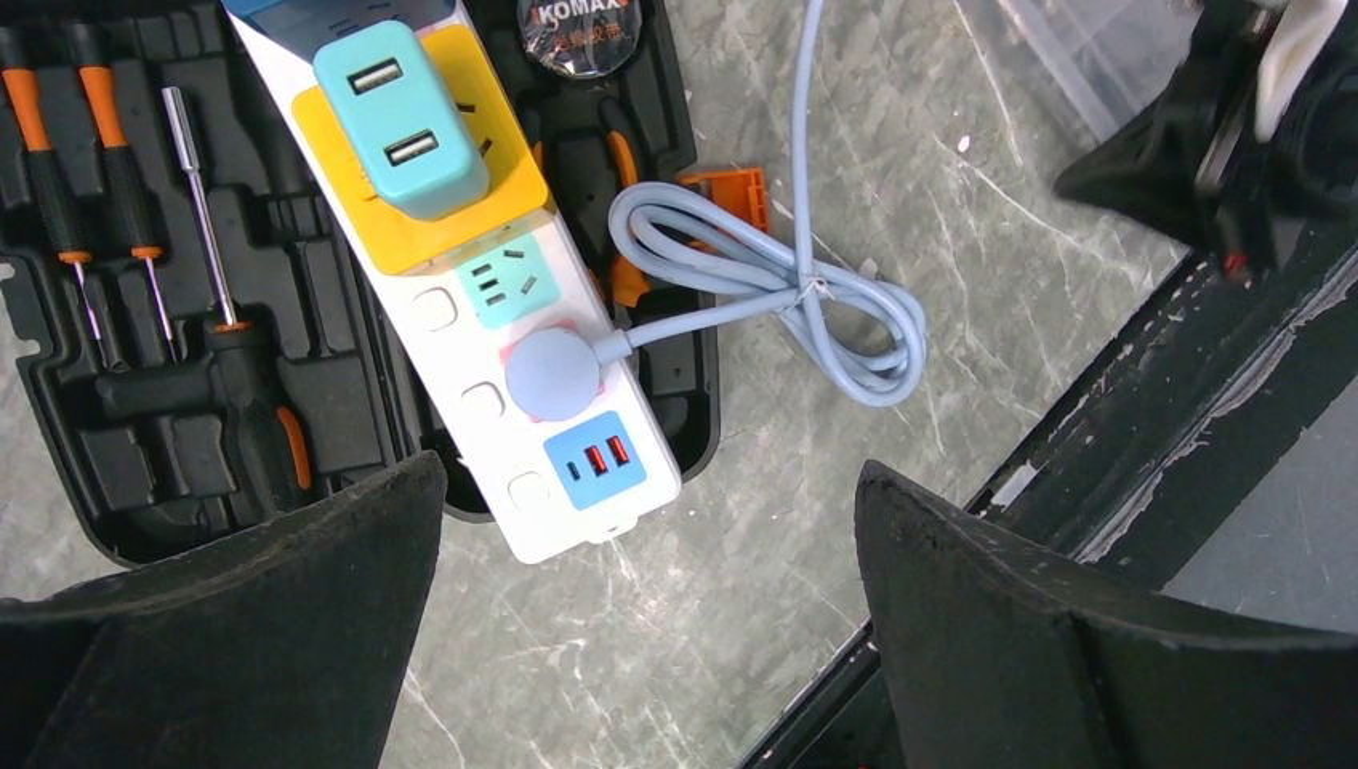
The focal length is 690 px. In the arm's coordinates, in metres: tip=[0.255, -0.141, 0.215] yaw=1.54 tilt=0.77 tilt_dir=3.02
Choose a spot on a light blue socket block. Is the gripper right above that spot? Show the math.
Light blue socket block: at (436, 183)
Going straight down, the gripper lands at: (635, 390)
Error right in the image ≈ -0.052 m
Error up in the image ≈ 0.065 m
Image right, in the arm's axes = (cos(yaw), sin(yaw)) = (cos(1.54), sin(1.54)) = (0.031, 1.000)
Image up, in the arm's axes = (-sin(yaw), cos(yaw)) = (-1.000, 0.031)
Move = error right × image right + error up × image up = -0.052 × (0.031, 1.000) + 0.065 × (-1.000, 0.031) = (-0.067, -0.050) m
New position = tip + move = (0.255, -0.141) + (-0.067, -0.050) = (0.188, -0.191) m
Distance to move = √((-0.067)² + (-0.050)²) = 0.084 m
Lined up (within 0.02 m)? 0.084 ≥ 0.02, so no
